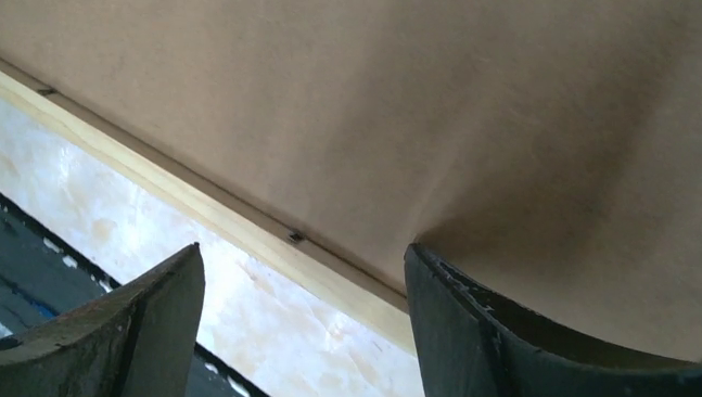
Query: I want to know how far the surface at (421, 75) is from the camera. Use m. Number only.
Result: 0.130
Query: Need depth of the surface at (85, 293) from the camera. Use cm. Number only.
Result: 27.0
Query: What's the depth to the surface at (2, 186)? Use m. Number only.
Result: 0.267
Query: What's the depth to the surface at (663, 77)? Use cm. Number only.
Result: 10.9
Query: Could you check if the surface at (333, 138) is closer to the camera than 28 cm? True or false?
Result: true
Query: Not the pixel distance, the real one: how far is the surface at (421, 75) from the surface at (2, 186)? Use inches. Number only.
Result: 10.6
